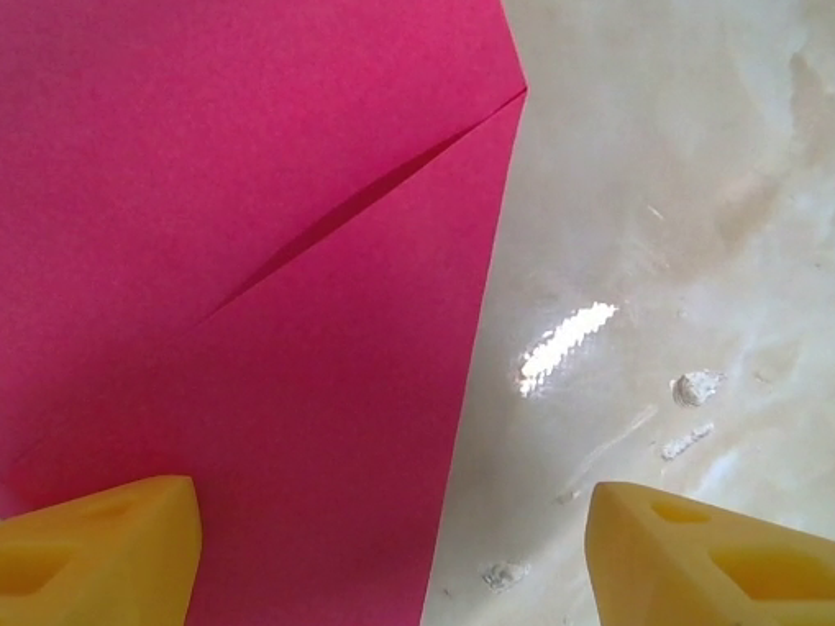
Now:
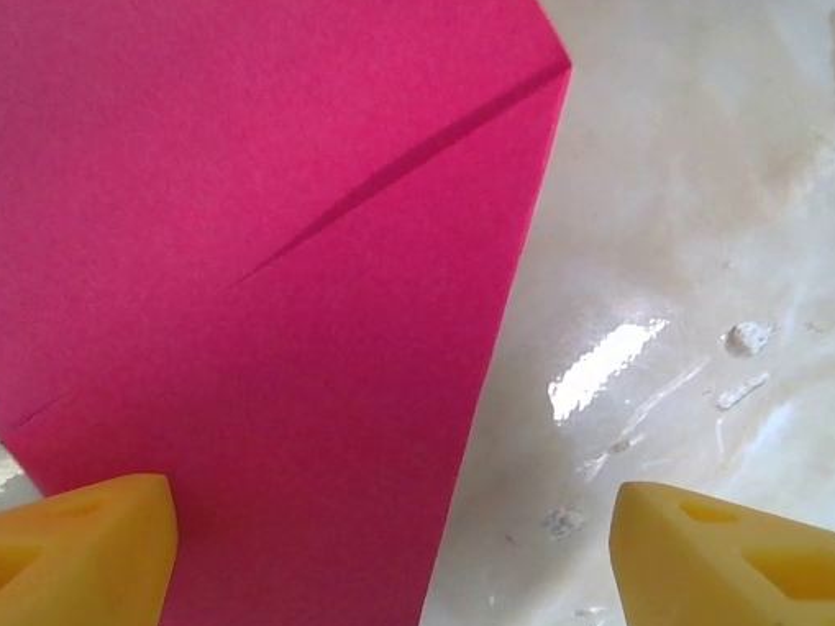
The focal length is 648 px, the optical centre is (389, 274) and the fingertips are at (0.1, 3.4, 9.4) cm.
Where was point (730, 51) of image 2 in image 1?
[691, 93]
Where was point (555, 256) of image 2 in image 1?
[512, 298]
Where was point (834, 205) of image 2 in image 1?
[786, 254]
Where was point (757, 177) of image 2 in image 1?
[711, 223]
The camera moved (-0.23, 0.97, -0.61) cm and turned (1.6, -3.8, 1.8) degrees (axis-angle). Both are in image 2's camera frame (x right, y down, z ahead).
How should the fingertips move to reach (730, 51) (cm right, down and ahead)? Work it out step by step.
Same point in image 1: (691, 93)
Lens distortion: small
Without the rotation = (691, 93) rotated by (-1.6, 3.8, -1.8) degrees = (737, 96)
Parallax in y = 96 - 51 = 45 px
Pixels from centre = 96 - 274 = -178 px
Depth = (focal length · move down - pixels from centre · move ahead) / parallax = (648 · 0.97 - (-178) · (-0.61)) / 45 = (628.56 - 108.58) / 45 = 519.98 / 45 = 11.6 cm
Right of the camera = (x - centre x) · depth / focal length = (730 - 389) · 11.6 / 648 = 6.1 cm
Down from the camera = (y - centre y) · depth / focal length = (51 - 274) · 11.6 / 648 = -4.0 cm
Offset = (right, down, depth) - fingertips = (6.1, -4.0, 11.6) - (0.1, 3.4, 9.4) = (6.0, -7.4, 2.2) cm
Between the fingers? no
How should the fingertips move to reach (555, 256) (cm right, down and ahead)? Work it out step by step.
Same point in image 1: (512, 298)
Lens distortion: small
Without the rotation = (512, 298) rotated by (-1.6, 3.8, -1.8) degrees = (558, 312)
Parallax in y = 312 - 256 = 56 px
Pixels from centre = 312 - 274 = 38 px
Depth = (focal length · move down - pixels from centre · move ahead) / parallax = (648 · 0.97 - 38 · (-0.61)) / 56 = (628.56 - (-23.18)) / 56 = 651.74 / 56 = 11.6 cm
Right of the camera = (x - centre x) · depth / focal length = (555 - 389) · 11.6 / 648 = 3.0 cm
Down from the camera = (y - centre y) · depth / focal length = (256 - 274) · 11.6 / 648 = -0.3 cm
Offset = (right, down, depth) - fingertips = (3.0, -0.3, 11.6) - (0.1, 3.4, 9.4) = (2.9, -3.7, 2.2) cm
Between the fingers? no
